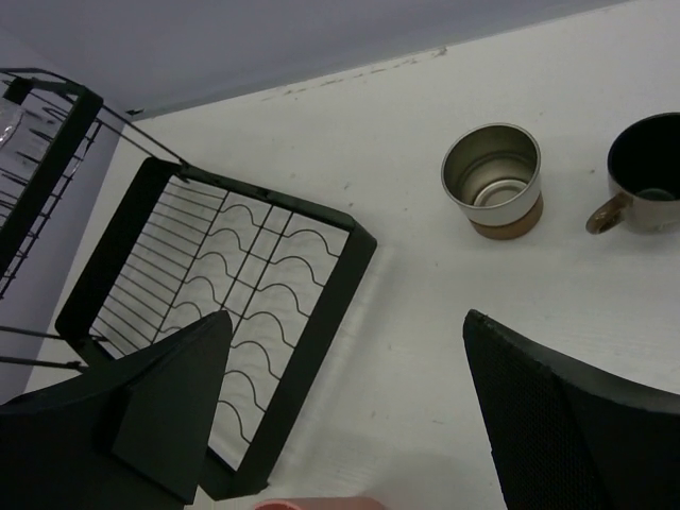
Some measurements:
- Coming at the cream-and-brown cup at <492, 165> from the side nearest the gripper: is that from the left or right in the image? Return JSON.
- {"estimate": "left"}
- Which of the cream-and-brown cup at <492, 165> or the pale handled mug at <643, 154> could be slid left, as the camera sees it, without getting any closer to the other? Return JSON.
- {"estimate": "the cream-and-brown cup"}
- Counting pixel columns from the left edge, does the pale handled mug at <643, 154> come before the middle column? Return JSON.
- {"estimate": "no"}
